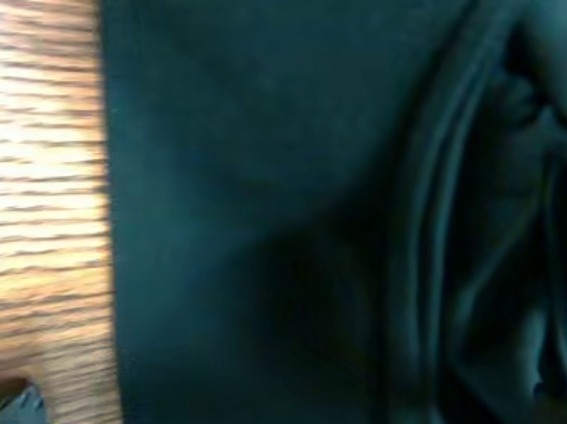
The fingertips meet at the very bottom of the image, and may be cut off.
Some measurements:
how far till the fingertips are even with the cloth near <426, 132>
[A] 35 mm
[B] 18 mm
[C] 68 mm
[A] 35 mm
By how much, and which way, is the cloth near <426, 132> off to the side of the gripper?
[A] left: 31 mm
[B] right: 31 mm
[B] right: 31 mm
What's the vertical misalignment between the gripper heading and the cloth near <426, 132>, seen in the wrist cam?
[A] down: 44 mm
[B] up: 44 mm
[B] up: 44 mm
